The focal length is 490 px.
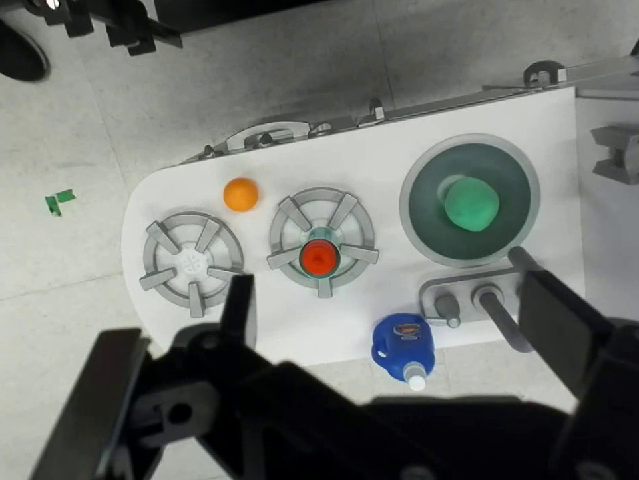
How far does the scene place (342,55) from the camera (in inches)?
38.69

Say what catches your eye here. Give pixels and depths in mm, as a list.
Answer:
- bottle (319,257): 541 mm

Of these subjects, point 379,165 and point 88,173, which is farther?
point 88,173

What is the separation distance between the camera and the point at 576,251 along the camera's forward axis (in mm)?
606

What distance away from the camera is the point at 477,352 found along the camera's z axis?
3.764 ft

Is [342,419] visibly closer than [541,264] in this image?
Yes

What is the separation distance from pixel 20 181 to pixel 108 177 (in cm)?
21.1

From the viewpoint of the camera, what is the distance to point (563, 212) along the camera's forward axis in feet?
1.947

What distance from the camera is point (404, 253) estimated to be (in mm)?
619

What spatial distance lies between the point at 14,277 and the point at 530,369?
1.255 metres

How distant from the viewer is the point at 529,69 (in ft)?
2.471

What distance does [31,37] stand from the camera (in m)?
1.007

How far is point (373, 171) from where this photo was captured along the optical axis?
0.593 meters

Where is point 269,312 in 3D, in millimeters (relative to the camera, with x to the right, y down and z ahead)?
(-68, 97, 654)

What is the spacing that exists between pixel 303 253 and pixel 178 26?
65.9cm

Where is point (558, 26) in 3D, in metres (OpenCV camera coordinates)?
(0.452, -0.406, 0.946)

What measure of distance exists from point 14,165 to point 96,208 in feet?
0.672

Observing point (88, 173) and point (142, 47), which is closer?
point (142, 47)
